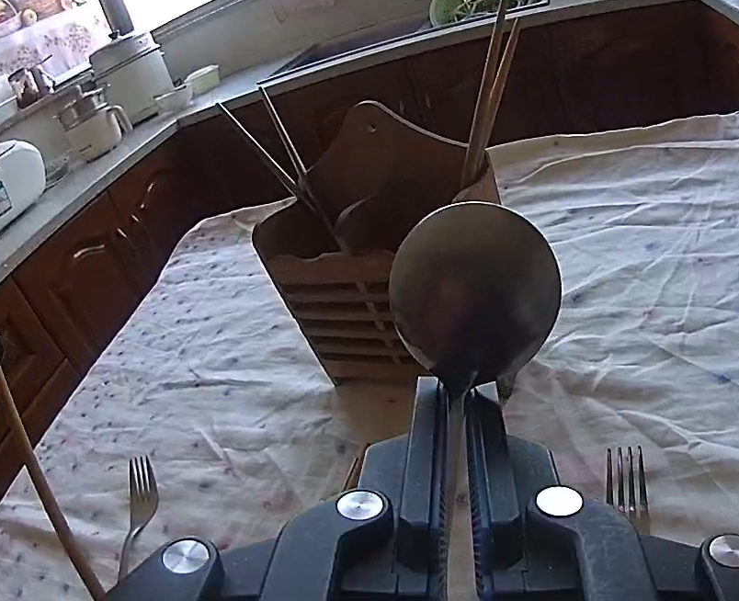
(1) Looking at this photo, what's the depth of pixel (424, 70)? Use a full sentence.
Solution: From where the picture was taken, pixel (424, 70) is about 125.5 cm away.
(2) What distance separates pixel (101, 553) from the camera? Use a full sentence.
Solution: From the lens, pixel (101, 553) is about 35.9 cm away.
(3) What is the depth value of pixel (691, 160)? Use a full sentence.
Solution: Pixel (691, 160) appears at a camera distance of 47.8 cm.
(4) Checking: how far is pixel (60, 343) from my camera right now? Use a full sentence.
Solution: Pixel (60, 343) is at a depth of 113.8 cm.
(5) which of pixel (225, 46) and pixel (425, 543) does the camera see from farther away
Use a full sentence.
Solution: Out of pixel (225, 46) and pixel (425, 543), the one further from the camera is pixel (225, 46).
